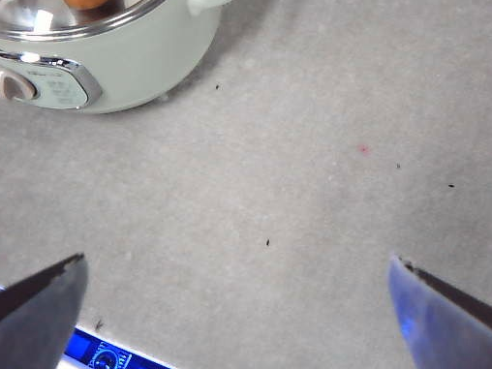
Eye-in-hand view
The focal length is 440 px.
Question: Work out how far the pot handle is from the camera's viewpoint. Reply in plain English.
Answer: In this image, the depth of the pot handle is roughly 336mm.

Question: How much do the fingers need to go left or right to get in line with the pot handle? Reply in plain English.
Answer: Lining my fingers up with the pot handle takes a sideways move of 36mm left.

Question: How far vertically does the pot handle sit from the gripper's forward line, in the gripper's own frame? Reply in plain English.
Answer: In the tool frame, the up-or-down offset from the tool line to the pot handle is 78mm up.

